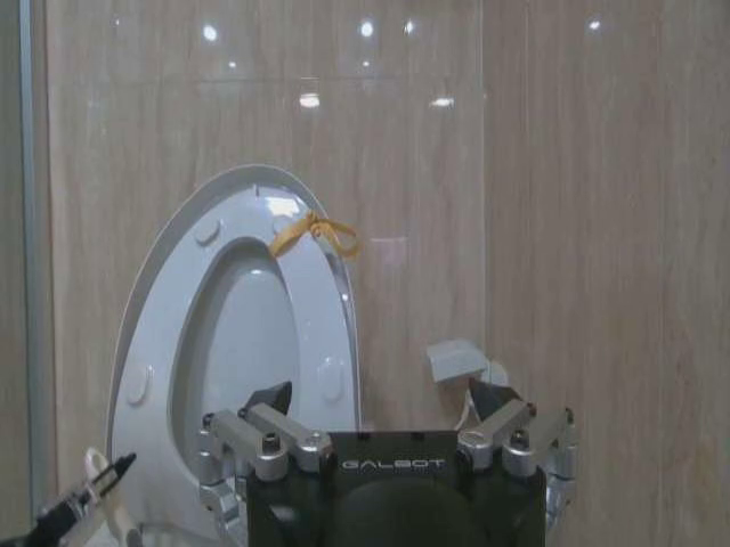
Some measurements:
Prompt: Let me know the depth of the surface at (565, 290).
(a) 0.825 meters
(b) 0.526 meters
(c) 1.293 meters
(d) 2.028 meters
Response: b

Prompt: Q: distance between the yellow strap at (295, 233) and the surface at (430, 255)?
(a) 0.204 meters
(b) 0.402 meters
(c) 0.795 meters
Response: b

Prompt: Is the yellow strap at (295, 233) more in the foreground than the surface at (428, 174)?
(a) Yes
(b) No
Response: a

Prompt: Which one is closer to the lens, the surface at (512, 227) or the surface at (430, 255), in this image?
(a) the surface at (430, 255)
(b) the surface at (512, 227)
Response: b

